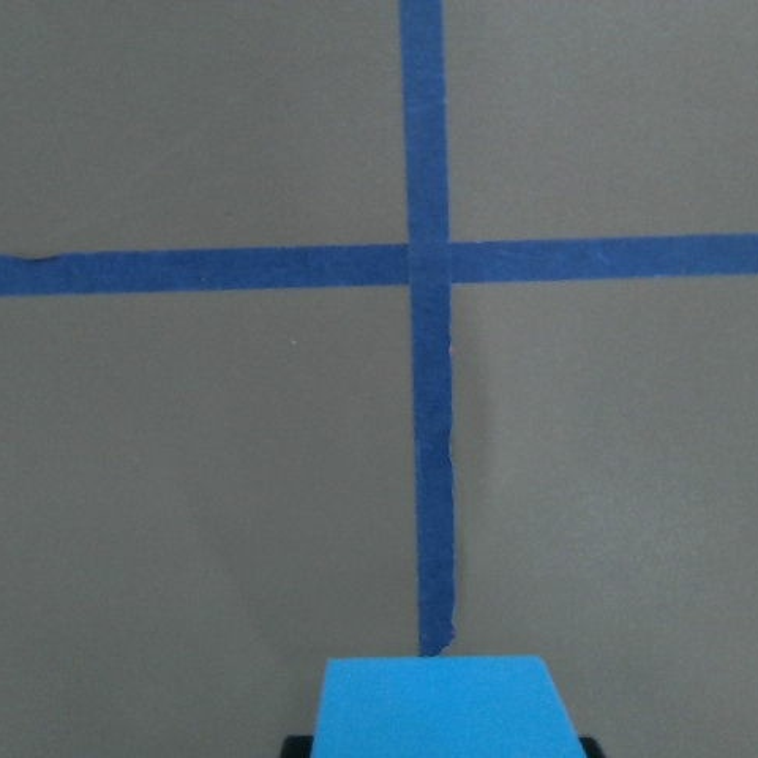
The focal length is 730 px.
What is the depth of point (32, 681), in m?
0.20
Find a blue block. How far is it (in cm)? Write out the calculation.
Location: (384, 706)
Opposite edges: (321, 707), (562, 707)
Span in pixels = 562 - 321 = 241 px
Real span: about 4.8 cm
Depth = focal length * real span / span in pixels = 730 * 4.8 / 241 = 14.5 cm
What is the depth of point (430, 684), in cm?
15.2
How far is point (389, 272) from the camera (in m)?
0.18
